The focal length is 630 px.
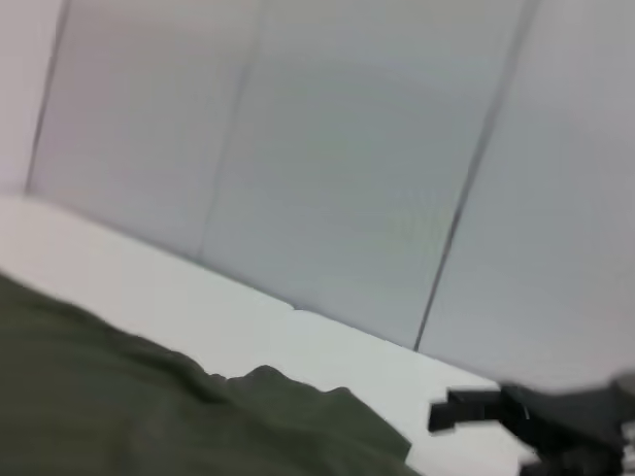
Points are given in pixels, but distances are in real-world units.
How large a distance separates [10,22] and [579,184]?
2.809 ft

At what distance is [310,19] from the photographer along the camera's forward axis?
2.886 feet

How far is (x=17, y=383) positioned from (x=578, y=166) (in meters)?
0.638

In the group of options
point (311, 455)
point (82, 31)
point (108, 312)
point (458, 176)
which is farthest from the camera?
point (82, 31)

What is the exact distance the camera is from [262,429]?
0.510 metres

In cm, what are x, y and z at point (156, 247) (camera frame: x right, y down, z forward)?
(-26.0, 1.6, 101.2)

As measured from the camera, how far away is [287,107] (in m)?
0.903

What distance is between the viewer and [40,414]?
1.529 feet

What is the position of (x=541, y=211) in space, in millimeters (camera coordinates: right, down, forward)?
(274, -32, 774)

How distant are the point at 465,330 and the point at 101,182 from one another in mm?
631

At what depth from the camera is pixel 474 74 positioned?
2.612 ft

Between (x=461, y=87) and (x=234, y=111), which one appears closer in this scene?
(x=461, y=87)

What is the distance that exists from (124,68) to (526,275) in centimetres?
68.8

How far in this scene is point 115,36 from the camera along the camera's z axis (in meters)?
1.011

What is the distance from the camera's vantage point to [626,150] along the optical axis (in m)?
0.736

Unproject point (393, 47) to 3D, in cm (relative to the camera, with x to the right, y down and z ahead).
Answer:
(10.0, -25.1, 83.6)

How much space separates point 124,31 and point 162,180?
245 mm

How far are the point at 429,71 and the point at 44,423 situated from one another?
23.97 inches

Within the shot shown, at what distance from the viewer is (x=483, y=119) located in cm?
79.5

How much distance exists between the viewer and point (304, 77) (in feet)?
2.916

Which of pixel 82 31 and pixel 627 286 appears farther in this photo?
pixel 82 31

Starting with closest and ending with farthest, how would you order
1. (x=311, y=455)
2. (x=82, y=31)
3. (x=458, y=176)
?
(x=311, y=455), (x=458, y=176), (x=82, y=31)

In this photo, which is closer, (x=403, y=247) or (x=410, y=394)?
(x=410, y=394)
